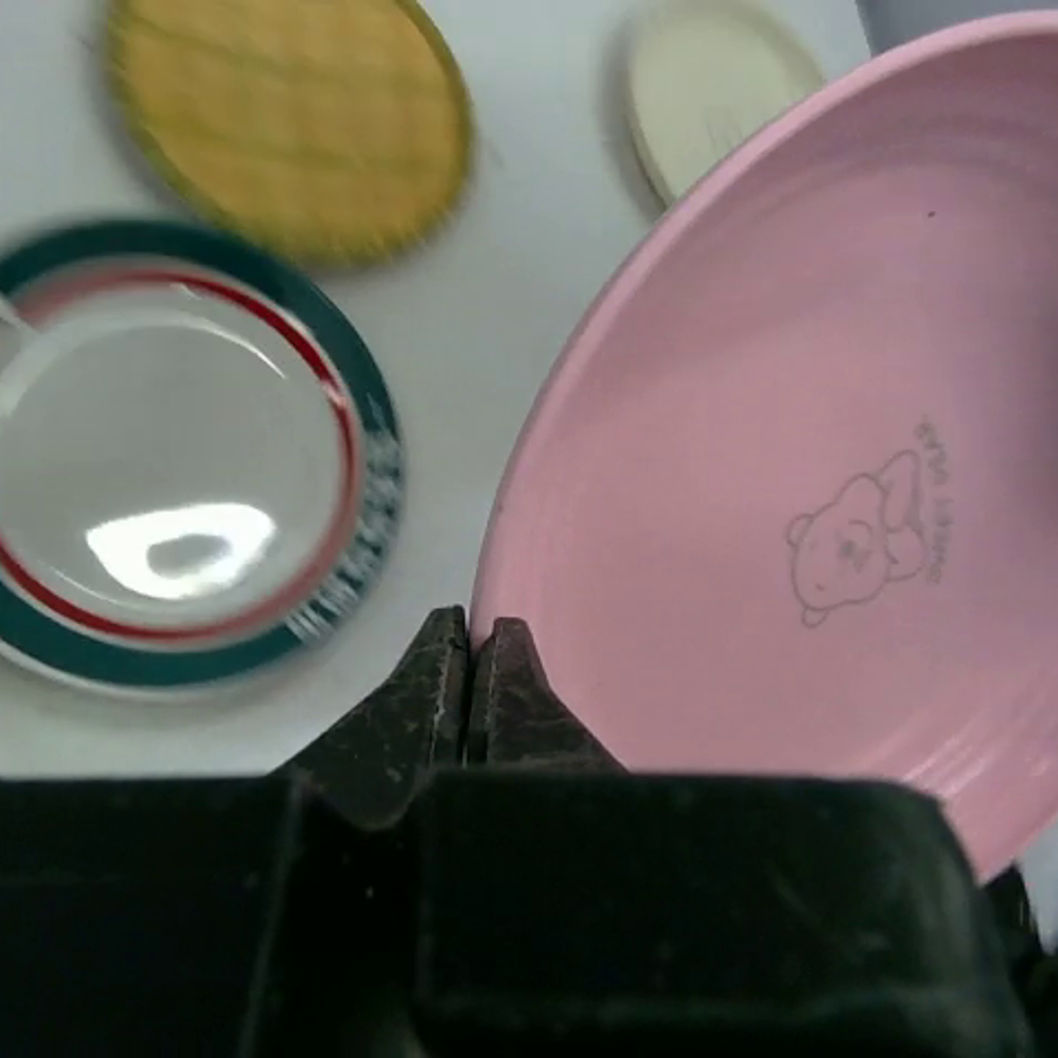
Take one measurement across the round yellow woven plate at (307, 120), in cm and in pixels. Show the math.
Real size: about 16.9 cm
Edge pixels: (133, 132), (470, 132)
Size in pixels = 470 - 133 = 337 px
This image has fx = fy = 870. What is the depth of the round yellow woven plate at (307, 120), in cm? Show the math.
Depth = focal length * real size / size in pixels = 870 * 16.9 / 337 = 43.6 cm
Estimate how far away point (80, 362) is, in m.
0.36
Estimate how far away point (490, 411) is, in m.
0.45
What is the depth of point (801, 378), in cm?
16.8
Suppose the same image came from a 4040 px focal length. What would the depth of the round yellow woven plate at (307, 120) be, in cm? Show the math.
Depth = focal length * real size / size in pixels = 4040 * 16.9 / 337 = 202.6 cm
